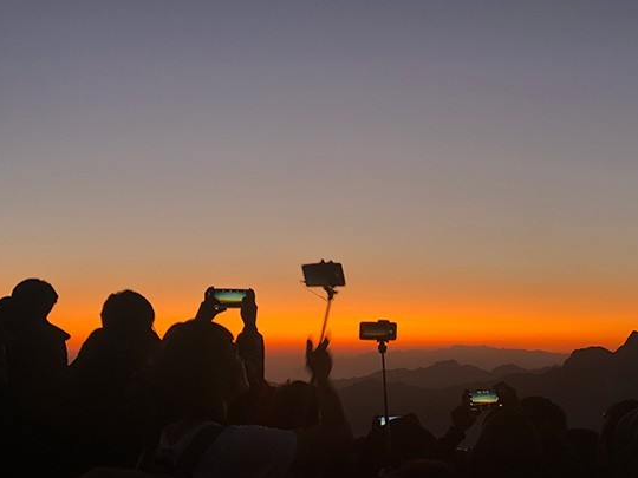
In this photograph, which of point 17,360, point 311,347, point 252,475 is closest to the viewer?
point 252,475

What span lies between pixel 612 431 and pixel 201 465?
7.49 ft

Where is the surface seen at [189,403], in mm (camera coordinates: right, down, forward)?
(-493, 629, 2818)

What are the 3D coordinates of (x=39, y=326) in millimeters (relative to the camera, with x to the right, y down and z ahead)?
(-1586, 498, 4256)

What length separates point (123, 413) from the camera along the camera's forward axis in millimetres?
3433

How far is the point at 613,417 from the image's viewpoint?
3921 millimetres

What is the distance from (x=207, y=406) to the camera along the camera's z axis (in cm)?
281

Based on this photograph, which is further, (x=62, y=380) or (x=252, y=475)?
(x=62, y=380)

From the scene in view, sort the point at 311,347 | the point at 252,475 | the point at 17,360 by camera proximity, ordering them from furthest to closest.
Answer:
1. the point at 17,360
2. the point at 311,347
3. the point at 252,475

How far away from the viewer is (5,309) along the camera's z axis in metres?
4.26

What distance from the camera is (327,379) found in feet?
10.3

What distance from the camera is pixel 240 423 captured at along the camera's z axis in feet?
14.0

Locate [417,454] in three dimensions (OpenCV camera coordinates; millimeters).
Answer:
(732, 1602, 5326)

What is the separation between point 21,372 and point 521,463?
2.79m

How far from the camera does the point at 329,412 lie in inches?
114

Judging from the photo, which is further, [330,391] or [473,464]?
[473,464]

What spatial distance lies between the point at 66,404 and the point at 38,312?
92cm

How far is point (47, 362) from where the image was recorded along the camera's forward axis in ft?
13.8

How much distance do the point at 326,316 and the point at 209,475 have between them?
3.71 feet

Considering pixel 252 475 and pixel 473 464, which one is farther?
pixel 473 464

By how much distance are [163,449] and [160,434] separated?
569mm

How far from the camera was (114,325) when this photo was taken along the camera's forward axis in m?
3.70

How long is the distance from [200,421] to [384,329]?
200 inches
